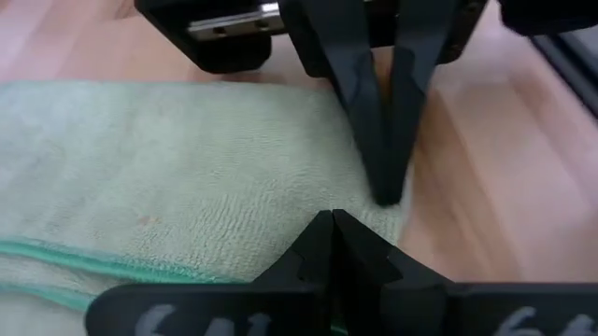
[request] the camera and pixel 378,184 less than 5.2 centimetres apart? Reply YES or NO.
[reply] NO
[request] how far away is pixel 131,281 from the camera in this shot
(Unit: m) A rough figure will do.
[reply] 0.11
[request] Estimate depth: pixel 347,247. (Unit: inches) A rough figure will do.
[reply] 3
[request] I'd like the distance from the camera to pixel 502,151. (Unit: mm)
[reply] 114
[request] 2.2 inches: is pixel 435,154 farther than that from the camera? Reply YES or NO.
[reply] YES
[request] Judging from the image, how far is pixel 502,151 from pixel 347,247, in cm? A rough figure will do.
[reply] 8
